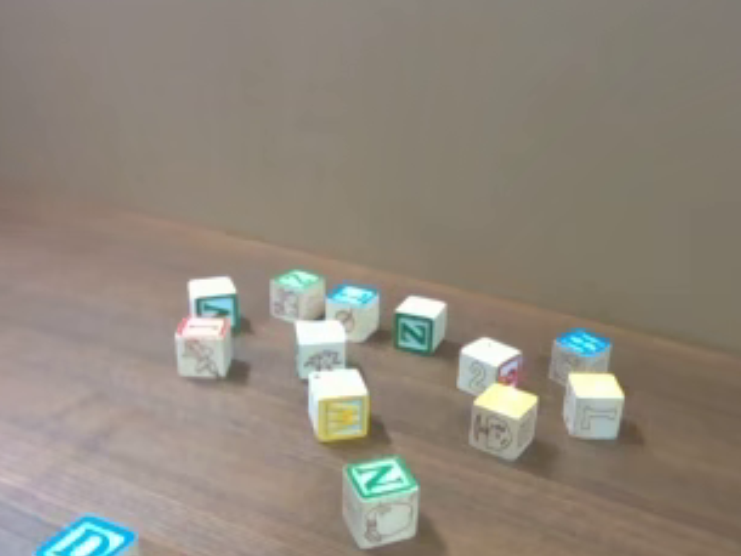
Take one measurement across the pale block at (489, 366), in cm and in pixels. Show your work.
Physical size ~ 4.0 cm
Endpoints: (460, 366), (521, 366)
Apparent size = 521 - 460 = 61 px
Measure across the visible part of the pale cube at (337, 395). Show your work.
Physical size ~ 4.0 cm
Endpoints: (334, 370), (343, 437)
Apparent size = sqrt((343 - 334)**2 + (437 - 370)**2) = 68 px
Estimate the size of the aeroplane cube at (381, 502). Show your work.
Physical size ~ 4.0 cm
Endpoints: (381, 460), (381, 545)
Apparent size = 545 - 460 = 85 px
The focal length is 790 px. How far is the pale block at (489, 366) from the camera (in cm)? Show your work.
Distance from the camera = focal length * physical size / apparent size = 790 * 4.0 / 61 = 51.8 cm
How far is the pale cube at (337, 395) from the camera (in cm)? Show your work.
Distance from the camera = focal length * physical size / apparent size = 790 * 4.0 / 68 = 46.5 cm
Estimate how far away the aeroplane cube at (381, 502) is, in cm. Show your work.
Distance from the camera = focal length * physical size / apparent size = 790 * 4.0 / 85 = 37.2 cm
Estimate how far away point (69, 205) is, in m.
0.80
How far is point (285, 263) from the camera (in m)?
0.71
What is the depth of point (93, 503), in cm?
39.0
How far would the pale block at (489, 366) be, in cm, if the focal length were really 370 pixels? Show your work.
Distance from the camera = focal length * physical size / apparent size = 370 * 4.0 / 61 = 24.3 cm
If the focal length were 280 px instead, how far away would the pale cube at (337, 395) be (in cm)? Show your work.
Distance from the camera = focal length * physical size / apparent size = 280 * 4.0 / 68 = 16.5 cm
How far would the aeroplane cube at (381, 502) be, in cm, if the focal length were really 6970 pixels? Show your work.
Distance from the camera = focal length * physical size / apparent size = 6970 * 4.0 / 85 = 328.0 cm
